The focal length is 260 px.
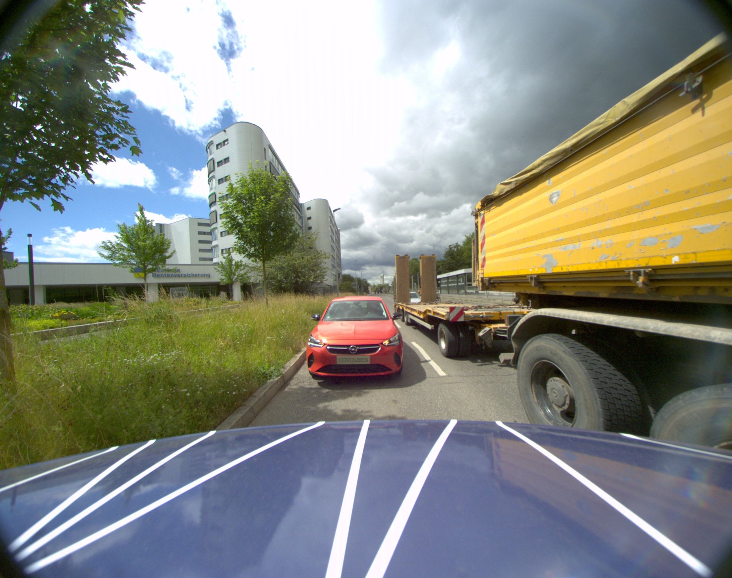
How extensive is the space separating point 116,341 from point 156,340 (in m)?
1.35

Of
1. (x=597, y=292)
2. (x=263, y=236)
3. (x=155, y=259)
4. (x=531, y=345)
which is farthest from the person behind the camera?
(x=155, y=259)

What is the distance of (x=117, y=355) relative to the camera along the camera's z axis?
201 inches

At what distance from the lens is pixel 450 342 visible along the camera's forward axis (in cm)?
531

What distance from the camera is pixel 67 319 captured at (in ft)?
38.2

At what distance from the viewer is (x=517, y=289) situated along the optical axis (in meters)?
2.83

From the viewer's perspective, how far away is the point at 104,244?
14629mm

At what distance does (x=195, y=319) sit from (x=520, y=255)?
7896mm

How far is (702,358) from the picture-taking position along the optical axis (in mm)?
1379

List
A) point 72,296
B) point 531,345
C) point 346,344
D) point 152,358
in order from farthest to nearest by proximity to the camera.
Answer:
1. point 72,296
2. point 152,358
3. point 346,344
4. point 531,345

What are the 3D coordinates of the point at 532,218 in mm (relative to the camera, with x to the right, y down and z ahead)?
(1515, -678, 2357)

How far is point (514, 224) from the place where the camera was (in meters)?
2.65

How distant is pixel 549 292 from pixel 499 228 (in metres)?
1.02

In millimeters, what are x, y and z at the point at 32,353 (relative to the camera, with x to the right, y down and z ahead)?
(-6546, 1195, 5017)

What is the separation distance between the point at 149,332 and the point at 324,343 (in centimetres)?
507

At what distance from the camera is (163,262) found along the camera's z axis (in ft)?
52.4

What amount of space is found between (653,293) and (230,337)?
21.7 feet

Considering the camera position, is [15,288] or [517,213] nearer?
[517,213]

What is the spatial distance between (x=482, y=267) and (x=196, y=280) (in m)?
40.5

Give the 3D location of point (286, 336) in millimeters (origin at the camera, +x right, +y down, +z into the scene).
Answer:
(-2142, 1189, 6793)

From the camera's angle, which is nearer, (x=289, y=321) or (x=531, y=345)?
(x=531, y=345)

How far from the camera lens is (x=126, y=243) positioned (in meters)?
15.2

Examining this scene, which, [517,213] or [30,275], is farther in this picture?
[30,275]
